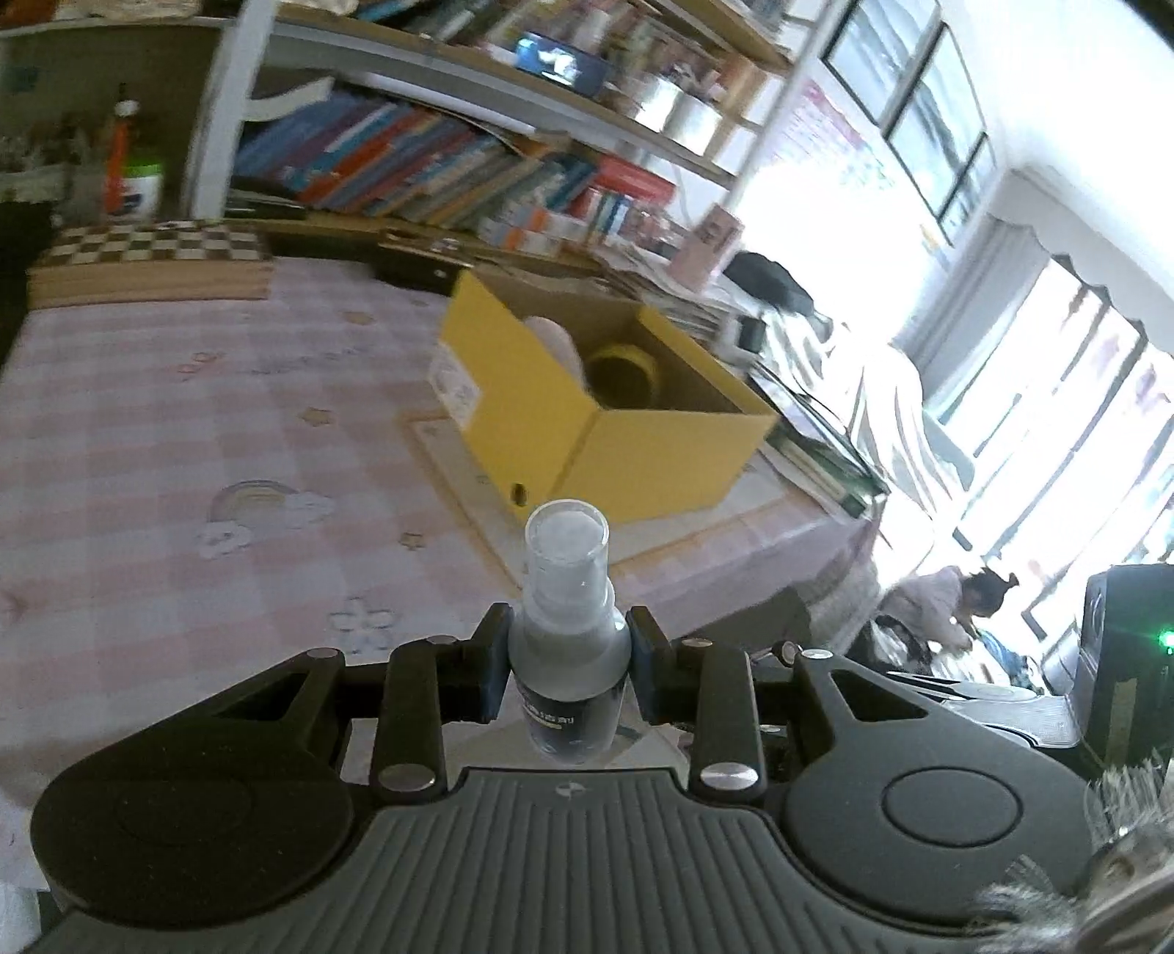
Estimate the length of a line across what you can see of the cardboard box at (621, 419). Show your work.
Real size ≈ 30.9 cm
Endpoints: (430, 378), (755, 448)
Apparent size = sqrt((755 - 430)^2 + (448 - 378)^2) = 332 px
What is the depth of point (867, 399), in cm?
222.0
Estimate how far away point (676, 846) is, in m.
0.049
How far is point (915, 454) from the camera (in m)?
2.431
